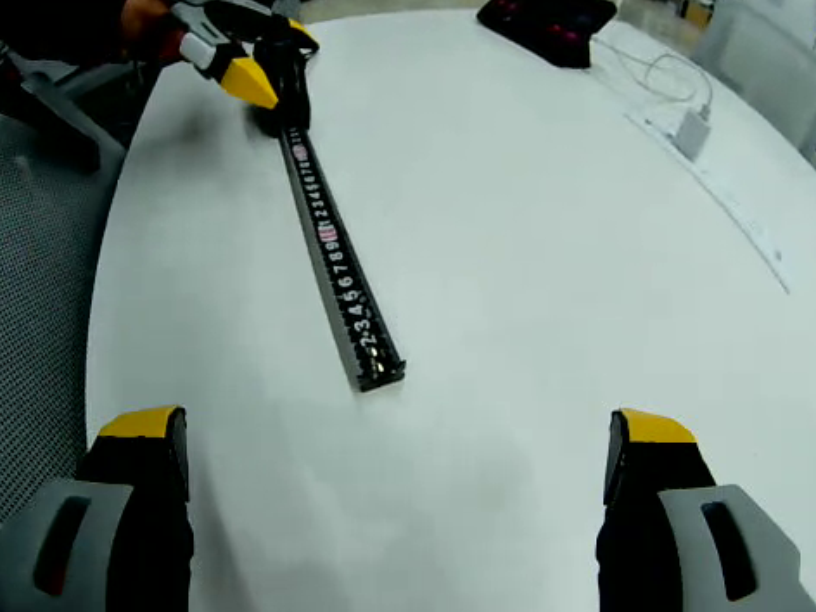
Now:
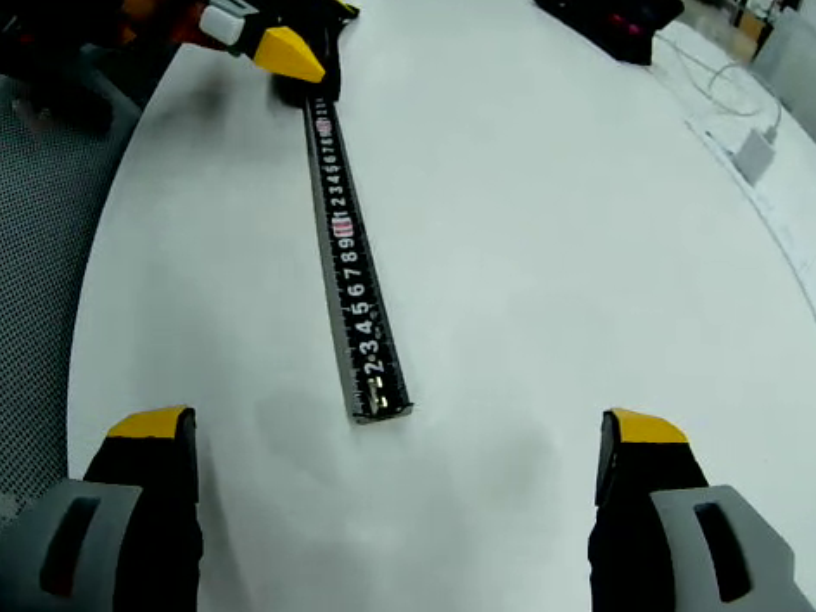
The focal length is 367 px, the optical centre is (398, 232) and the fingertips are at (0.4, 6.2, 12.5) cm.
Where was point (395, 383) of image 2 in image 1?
[387, 350]
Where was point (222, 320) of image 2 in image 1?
[226, 321]
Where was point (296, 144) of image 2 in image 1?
[276, 166]
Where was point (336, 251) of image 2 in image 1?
[324, 252]
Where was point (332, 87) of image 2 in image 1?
[303, 116]
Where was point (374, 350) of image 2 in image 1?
[366, 327]
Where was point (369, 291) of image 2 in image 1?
[356, 281]
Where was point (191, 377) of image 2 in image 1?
[198, 385]
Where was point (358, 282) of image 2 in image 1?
[346, 275]
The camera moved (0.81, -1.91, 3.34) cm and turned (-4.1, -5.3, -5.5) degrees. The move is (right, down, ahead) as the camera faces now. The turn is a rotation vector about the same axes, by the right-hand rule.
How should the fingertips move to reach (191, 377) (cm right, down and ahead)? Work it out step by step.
Same point in image 1: (198, 385)
Lens distortion: too large to triangulate
Depth: about 15.5 cm
Right of the camera: about -10.6 cm
Down from the camera: about 7.4 cm
Offset = (right, down, depth) - fingertips = (-10.6, 7.4, 15.5) - (0.4, 6.2, 12.5) = (-11.0, 1.2, 3.0) cm
Would closing now pinch that exact spot? no
